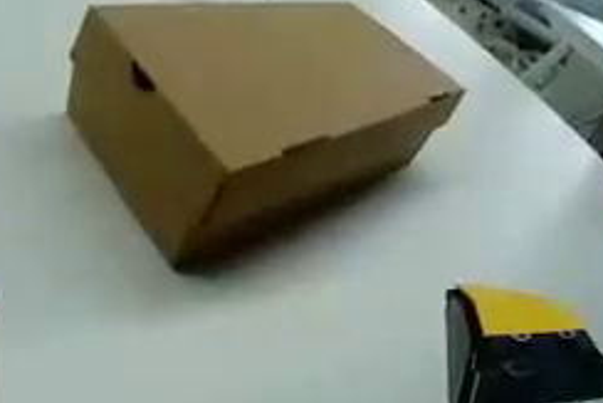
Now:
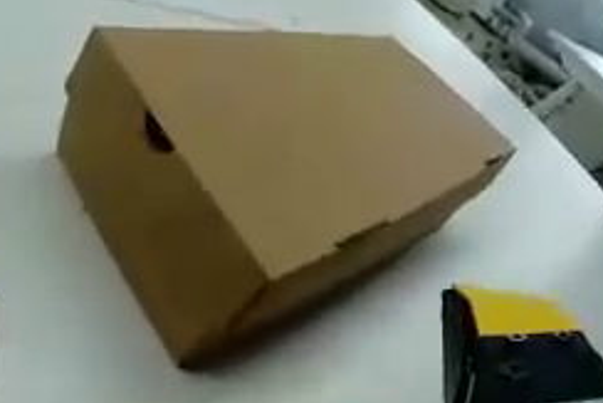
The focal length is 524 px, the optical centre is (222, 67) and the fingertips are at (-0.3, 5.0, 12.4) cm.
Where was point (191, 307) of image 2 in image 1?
[178, 213]
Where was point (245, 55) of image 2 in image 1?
[221, 22]
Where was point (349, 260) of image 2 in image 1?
[310, 174]
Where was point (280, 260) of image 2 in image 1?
[238, 159]
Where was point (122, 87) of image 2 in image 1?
[116, 51]
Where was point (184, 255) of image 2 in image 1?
[169, 171]
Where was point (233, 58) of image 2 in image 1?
[208, 23]
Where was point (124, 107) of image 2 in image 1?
[118, 65]
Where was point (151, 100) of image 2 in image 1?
[140, 57]
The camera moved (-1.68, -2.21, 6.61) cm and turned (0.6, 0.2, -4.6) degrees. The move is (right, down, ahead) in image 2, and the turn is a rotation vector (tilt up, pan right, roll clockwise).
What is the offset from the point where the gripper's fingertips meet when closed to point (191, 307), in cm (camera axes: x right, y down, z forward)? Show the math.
Match in image 1: (178, 213)
Lens distortion: too large to triangulate
Depth by eye ≈ 20.6 cm
Right of the camera ≈ -1.3 cm
Down from the camera ≈ 10.2 cm
Offset = (right, down, depth) − fingertips = (-1.3, 10.2, 20.6) − (-0.3, 5.0, 12.4) = (-1.0, 5.2, 8.2) cm
Is that point where the fingertips would close? no
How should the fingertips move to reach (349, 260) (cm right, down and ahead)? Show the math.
Match in image 1: (310, 174)
Lens distortion: too large to triangulate
Depth by eye ≈ 23.5 cm
Right of the camera ≈ 6.1 cm
Down from the camera ≈ 9.3 cm
Offset = (right, down, depth) − fingertips = (6.1, 9.3, 23.5) − (-0.3, 5.0, 12.4) = (6.4, 4.3, 11.1) cm
Is that point where the fingertips would close? no
